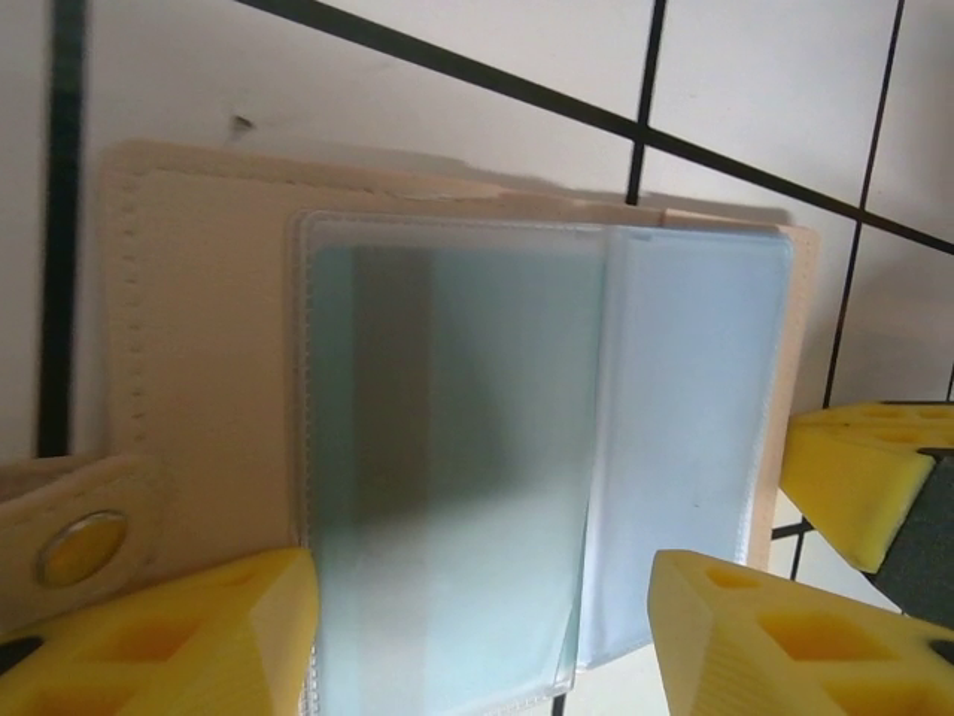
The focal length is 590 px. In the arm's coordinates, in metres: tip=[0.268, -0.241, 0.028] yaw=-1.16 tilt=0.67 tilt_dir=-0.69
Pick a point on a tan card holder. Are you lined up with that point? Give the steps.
Tan card holder: pixel (196, 343)
Going straight down, the gripper lands at: (444, 547)
Offset right in the picture ≈ -0.037 m
Offset up in the picture ≈ 0.039 m
Picture right, in the arm's axes = (cos(yaw), sin(yaw)) = (cos(-1.16), sin(-1.16)) = (0.399, -0.917)
Picture up, in the arm's axes = (-sin(yaw), cos(yaw)) = (0.917, 0.399)
Move = offset right × picture right + offset up × picture up = -0.037 × (0.399, -0.917) + 0.039 × (0.917, 0.399) = (0.021, 0.049) m
Target = tip + move = (0.268, -0.241) + (0.021, 0.049) = (0.289, -0.192) m
Length of the move = √(0.021² + 0.049²) = 0.053 m
Lined up (within 0.02 m)? 0.053 ≥ 0.02, so no
